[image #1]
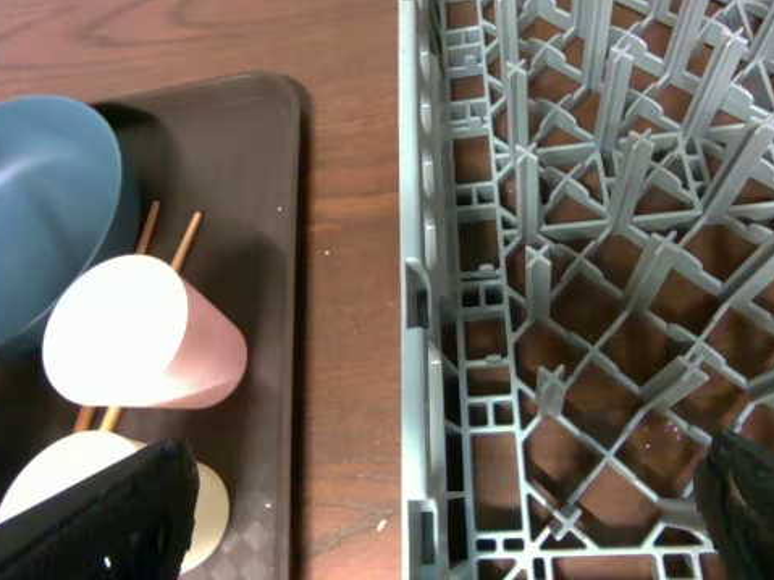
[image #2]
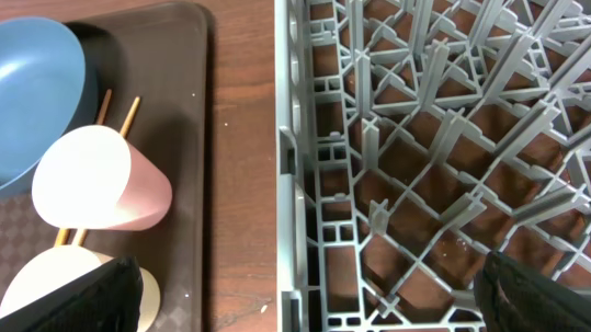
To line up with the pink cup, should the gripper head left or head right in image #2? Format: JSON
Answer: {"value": "left"}
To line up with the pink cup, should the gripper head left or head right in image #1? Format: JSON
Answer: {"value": "left"}
